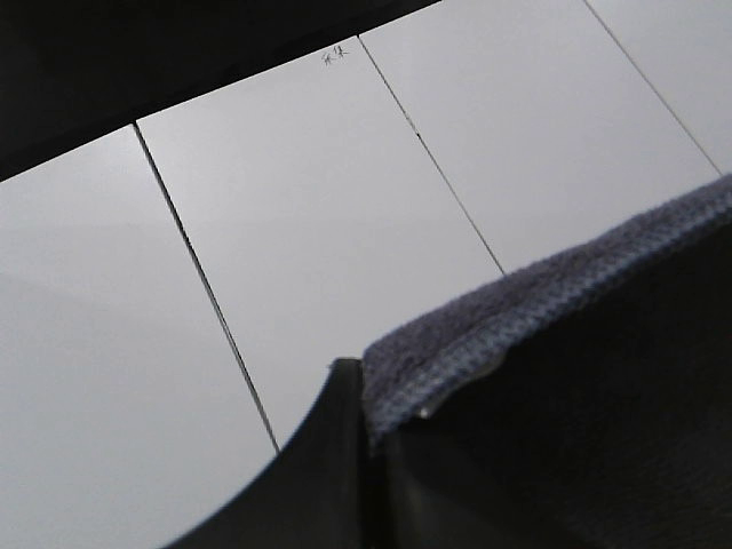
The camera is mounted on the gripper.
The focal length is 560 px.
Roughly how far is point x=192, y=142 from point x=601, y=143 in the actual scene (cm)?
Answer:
57.1 cm
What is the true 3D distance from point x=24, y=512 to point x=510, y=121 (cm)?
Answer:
75.7 cm
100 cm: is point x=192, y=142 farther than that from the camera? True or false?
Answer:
false
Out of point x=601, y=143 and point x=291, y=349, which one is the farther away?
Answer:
point x=601, y=143
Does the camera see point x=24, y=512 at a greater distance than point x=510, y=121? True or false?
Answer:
false
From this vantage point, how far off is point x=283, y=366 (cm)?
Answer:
66.0 cm
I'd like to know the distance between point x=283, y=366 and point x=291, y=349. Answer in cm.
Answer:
2.2 cm
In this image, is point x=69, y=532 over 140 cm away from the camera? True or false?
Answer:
false
